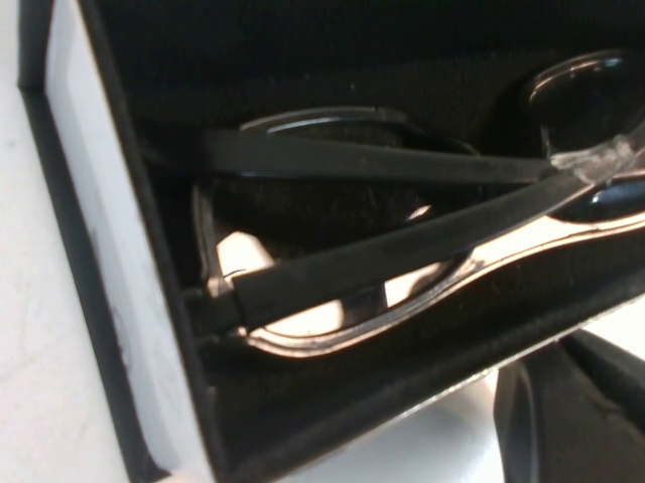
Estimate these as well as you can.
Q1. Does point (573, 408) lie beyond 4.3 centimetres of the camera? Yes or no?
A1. Yes

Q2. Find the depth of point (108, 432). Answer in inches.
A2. 5.0 inches

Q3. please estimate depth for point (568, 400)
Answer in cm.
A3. 8.6 centimetres

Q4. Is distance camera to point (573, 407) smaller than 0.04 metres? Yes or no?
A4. No

